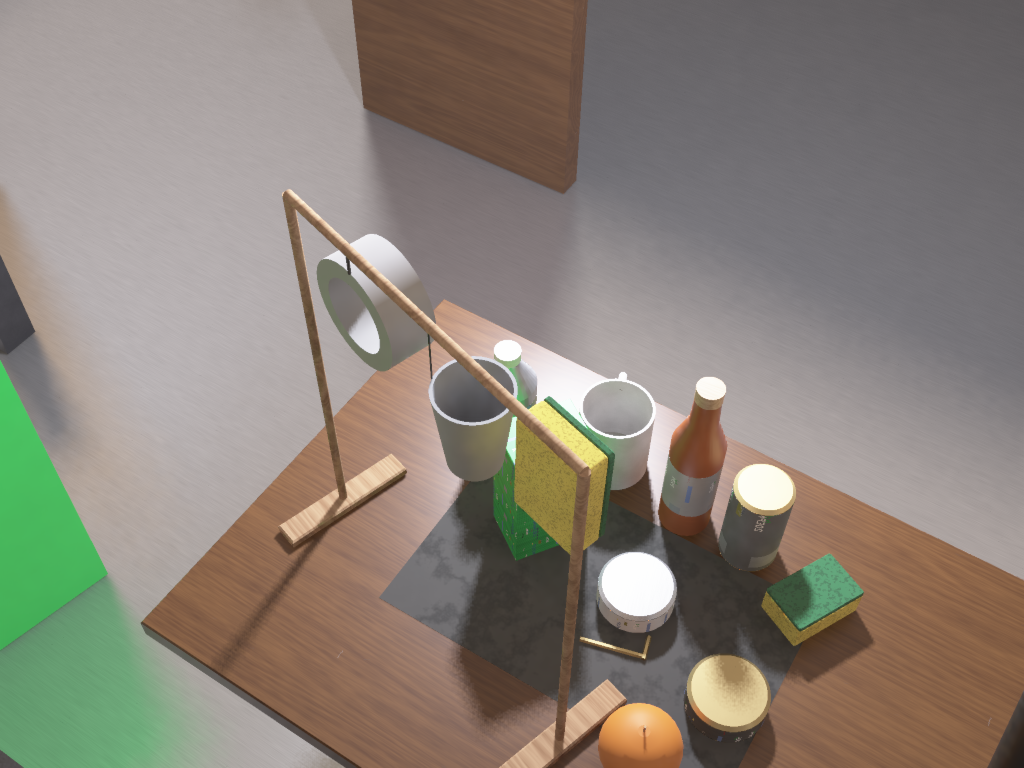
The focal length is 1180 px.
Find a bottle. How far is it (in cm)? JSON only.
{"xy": [695, 463], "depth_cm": 124.6}
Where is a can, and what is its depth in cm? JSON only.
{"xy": [636, 592], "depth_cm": 126.6}
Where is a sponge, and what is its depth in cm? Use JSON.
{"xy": [557, 479], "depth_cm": 87.1}
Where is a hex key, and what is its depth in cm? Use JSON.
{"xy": [619, 649], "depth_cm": 125.7}
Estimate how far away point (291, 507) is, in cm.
137.4
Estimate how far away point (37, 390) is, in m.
2.542
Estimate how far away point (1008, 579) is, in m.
1.320
